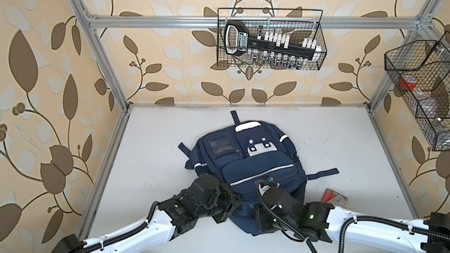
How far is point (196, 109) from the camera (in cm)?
123.4
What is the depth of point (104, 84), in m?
1.13
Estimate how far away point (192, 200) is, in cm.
63.4
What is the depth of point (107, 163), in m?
1.08
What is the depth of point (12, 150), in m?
0.64
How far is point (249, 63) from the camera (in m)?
1.11
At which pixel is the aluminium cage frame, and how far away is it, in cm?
(93, 22), 93.3 cm
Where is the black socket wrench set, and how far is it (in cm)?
(269, 48), 87.3 cm
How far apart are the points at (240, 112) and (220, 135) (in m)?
0.21
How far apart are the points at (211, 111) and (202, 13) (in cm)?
43.7
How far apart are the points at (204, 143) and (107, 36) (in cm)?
56.2
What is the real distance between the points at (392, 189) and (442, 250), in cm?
60.8
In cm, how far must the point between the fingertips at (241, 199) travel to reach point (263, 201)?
21.8
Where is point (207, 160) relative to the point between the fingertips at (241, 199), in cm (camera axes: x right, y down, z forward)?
-12.1, -10.5, 14.9
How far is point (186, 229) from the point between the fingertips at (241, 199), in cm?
24.2
